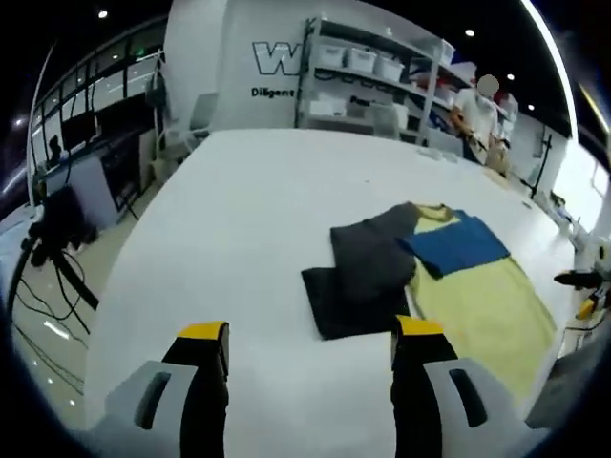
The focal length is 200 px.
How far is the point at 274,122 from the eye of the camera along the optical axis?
2.27 metres

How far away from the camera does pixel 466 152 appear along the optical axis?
1.23 meters

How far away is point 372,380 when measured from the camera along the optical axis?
139 mm

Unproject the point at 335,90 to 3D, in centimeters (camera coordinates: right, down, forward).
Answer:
(32.9, -179.3, 217.4)

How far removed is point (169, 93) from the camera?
1376 mm

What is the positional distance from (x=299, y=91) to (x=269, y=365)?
105.61 inches

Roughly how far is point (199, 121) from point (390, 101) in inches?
100.33

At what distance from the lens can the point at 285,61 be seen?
5.944ft

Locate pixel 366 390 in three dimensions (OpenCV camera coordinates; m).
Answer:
(0.049, 0.143, 0.131)

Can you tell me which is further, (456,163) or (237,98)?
(237,98)

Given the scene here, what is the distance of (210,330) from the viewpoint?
0.282ft

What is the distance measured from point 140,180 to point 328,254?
2332 millimetres

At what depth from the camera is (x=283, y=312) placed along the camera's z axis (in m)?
0.19

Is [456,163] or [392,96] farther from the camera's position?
[392,96]

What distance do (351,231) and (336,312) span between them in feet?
0.46

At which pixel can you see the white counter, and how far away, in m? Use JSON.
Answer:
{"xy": [267, 191], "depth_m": 0.381}

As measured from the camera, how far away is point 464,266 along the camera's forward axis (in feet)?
0.84

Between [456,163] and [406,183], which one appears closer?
[406,183]

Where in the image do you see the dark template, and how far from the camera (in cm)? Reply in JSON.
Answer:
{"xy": [348, 301], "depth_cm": 20.3}
